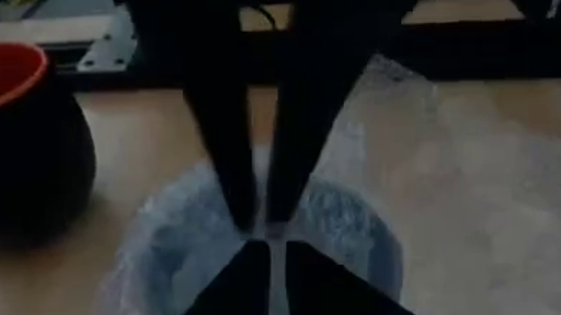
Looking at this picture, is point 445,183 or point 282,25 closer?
point 445,183

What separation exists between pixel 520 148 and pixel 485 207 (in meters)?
0.072

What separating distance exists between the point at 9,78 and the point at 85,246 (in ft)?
0.384

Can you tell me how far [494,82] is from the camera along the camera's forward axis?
0.422 meters

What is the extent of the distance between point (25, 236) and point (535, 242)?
0.307 metres

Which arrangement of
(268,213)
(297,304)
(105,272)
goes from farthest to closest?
(105,272)
(268,213)
(297,304)

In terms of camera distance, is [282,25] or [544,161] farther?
[282,25]

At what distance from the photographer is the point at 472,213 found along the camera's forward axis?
1.006ft

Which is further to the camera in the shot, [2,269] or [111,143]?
[111,143]

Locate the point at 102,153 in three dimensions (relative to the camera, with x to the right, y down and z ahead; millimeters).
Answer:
(-143, -3, 363)

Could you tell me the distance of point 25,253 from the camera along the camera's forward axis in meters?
0.288

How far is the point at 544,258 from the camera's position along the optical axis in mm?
279

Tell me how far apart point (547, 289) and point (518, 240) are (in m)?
0.034

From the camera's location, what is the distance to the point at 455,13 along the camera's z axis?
0.512 metres

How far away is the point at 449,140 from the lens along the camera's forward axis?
1.196ft

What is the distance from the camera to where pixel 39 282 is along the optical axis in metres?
0.270

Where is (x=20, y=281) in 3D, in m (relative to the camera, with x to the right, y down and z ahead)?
(-0.162, 0.077, 0.271)

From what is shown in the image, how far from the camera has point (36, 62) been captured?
26.7 centimetres

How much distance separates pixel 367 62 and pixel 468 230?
8.83 inches

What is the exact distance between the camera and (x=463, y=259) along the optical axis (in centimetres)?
27.8

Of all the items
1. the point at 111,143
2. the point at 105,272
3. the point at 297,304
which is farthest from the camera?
the point at 111,143

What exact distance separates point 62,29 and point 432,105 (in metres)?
0.418

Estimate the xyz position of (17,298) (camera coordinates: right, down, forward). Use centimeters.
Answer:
(-15.8, 8.5, 26.1)
